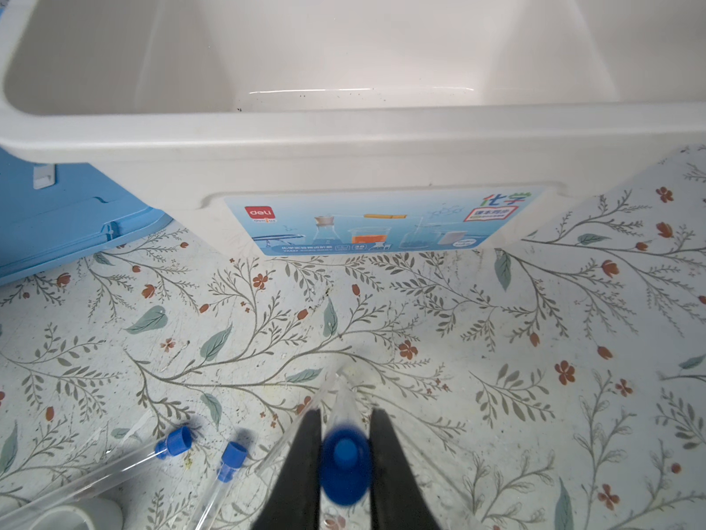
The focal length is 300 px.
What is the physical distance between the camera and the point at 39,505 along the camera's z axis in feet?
0.675

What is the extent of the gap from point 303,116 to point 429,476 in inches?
9.29

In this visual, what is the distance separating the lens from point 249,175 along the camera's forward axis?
0.441 feet

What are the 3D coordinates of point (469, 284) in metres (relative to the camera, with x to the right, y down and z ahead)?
(0.103, 0.016, 0.267)

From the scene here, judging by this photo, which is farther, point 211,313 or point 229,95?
point 229,95

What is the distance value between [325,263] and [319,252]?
2.4 centimetres

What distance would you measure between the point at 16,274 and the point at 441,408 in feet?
1.184

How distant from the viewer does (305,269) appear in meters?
0.267

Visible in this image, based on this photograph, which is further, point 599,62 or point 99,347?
point 99,347

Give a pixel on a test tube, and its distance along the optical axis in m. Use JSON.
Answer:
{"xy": [342, 390], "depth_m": 0.236}

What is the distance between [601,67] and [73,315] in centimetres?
43.1

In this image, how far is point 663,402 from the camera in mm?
241

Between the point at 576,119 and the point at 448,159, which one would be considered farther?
the point at 448,159

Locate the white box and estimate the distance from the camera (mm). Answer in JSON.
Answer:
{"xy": [352, 137], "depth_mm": 102}

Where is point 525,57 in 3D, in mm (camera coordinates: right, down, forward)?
(151, -170, 259)

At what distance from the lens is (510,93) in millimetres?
282

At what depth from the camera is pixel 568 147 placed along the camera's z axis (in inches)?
4.43

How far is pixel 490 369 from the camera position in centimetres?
24.5

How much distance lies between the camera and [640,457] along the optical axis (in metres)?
0.228
